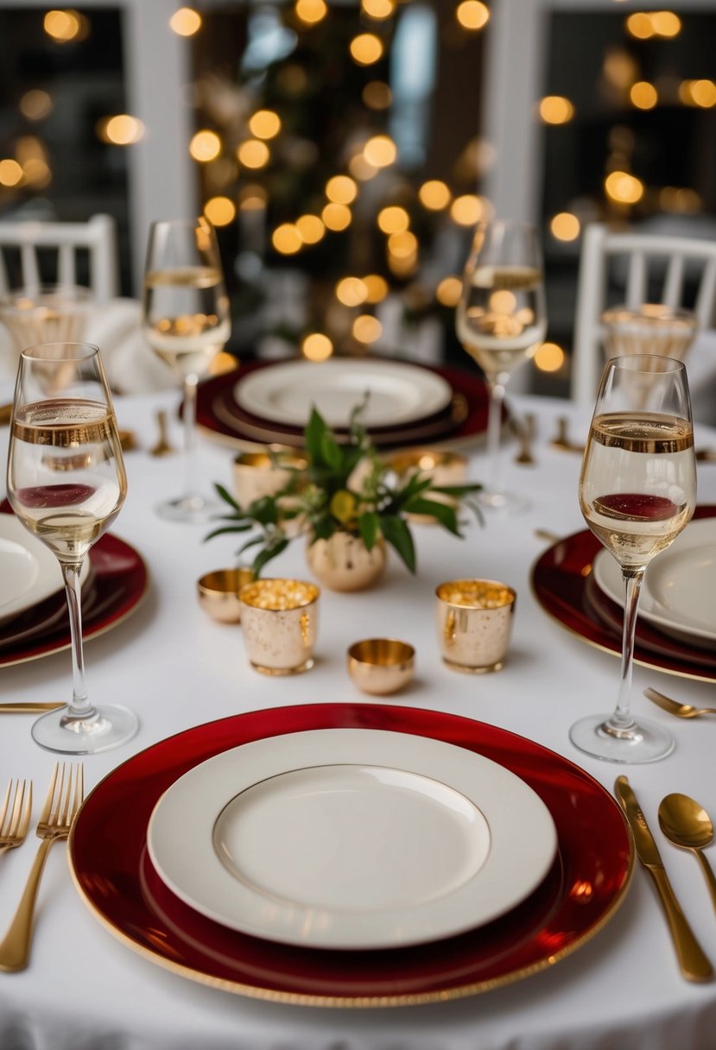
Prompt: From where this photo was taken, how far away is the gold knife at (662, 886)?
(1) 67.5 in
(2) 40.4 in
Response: 2

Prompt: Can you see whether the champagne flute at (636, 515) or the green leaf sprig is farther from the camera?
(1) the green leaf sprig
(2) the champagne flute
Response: 1

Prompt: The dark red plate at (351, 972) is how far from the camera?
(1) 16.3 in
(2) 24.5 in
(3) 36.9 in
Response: 3

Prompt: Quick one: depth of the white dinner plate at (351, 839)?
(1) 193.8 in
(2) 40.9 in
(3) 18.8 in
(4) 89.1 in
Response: 2

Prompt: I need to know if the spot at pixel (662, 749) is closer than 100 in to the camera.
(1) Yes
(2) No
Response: 1

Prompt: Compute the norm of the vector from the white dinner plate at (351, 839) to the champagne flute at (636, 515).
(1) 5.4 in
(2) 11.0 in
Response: 2

